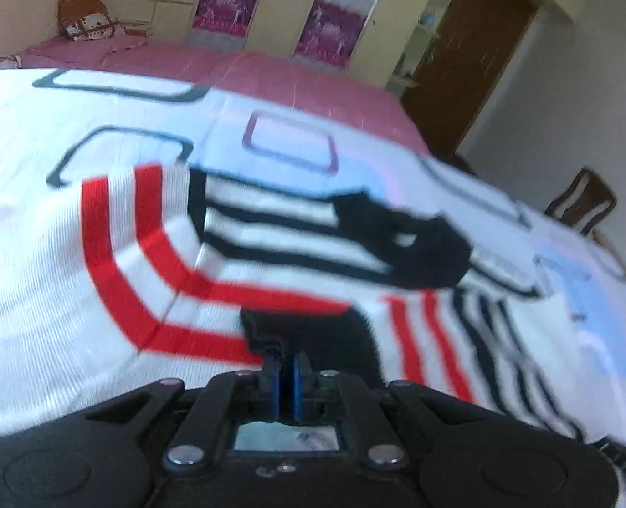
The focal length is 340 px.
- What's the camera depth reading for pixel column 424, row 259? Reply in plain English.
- Pixel column 424, row 259 appears at a camera distance of 0.284 m.
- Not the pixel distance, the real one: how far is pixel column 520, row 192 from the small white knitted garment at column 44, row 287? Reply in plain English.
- The distance from pixel column 520, row 192 to the small white knitted garment at column 44, row 287 is 3.031 m.
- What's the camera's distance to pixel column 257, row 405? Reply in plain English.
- Seen from the camera, pixel column 257, row 405 lies at a depth of 0.095 m.
